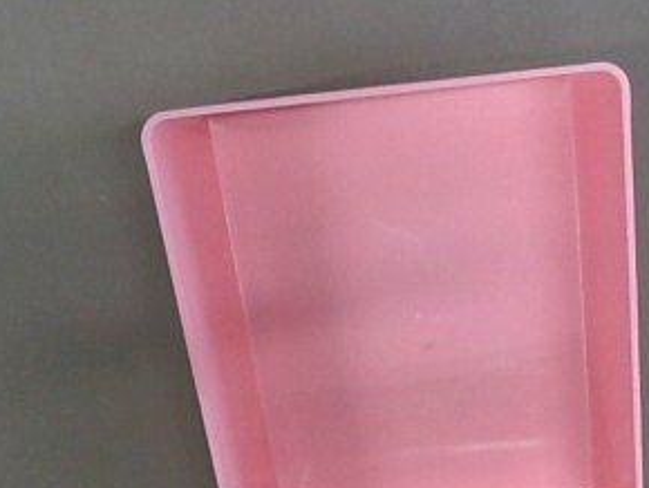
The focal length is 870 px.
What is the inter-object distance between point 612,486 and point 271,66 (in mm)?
339

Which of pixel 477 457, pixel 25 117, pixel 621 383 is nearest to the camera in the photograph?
pixel 621 383

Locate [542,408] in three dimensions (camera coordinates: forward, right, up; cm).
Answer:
(56.4, 14.6, -11.1)

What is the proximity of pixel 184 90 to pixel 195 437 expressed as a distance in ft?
0.741

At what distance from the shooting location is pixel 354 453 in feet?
1.922

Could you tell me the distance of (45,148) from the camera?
1.781 ft

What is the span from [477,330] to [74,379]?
26.1 cm

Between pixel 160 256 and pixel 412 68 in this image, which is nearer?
pixel 412 68

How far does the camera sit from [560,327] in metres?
0.547

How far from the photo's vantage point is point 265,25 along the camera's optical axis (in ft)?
1.675

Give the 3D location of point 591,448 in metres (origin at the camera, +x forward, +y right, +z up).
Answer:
(0.568, 0.182, -0.140)

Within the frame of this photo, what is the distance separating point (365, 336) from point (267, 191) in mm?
112

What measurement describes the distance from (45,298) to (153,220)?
0.286 ft

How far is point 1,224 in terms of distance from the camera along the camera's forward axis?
0.558 metres

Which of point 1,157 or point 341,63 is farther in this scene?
point 1,157

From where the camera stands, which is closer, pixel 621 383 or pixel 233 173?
pixel 621 383

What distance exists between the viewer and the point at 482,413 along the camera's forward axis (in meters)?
0.568

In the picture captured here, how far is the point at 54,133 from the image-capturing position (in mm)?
540

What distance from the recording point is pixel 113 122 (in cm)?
53.4

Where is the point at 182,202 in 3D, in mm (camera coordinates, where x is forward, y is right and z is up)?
(481, -74, 22)

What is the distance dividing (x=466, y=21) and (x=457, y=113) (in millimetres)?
53

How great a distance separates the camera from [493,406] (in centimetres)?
56.7

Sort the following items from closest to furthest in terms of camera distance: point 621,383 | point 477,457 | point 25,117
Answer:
point 621,383
point 25,117
point 477,457
